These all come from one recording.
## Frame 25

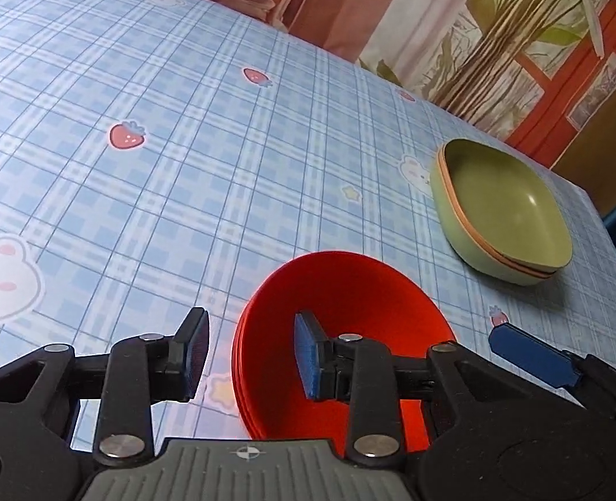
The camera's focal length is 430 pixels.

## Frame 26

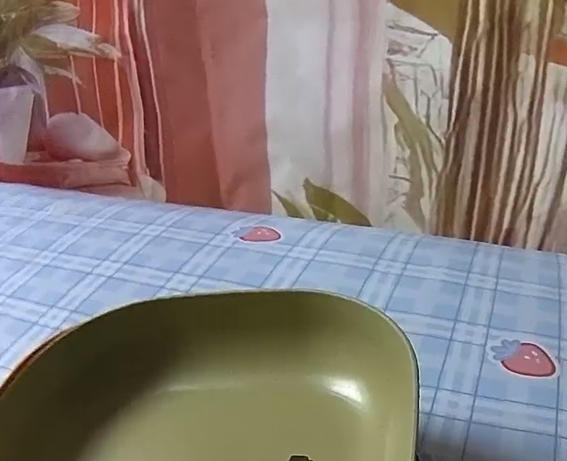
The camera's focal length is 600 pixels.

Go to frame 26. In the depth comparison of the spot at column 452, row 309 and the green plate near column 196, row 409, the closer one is the green plate near column 196, row 409.
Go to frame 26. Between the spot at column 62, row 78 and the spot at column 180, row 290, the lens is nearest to the spot at column 180, row 290.
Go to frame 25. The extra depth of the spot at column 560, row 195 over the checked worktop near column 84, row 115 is 11.6 in.
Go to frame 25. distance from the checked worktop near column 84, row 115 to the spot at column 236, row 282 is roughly 5.6 in
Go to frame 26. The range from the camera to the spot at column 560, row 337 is 10.5 in.
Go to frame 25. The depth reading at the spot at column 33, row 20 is 10.4 in.
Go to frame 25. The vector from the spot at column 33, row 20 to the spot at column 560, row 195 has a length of 25.2 in.
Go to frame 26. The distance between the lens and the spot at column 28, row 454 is 6.8 in.
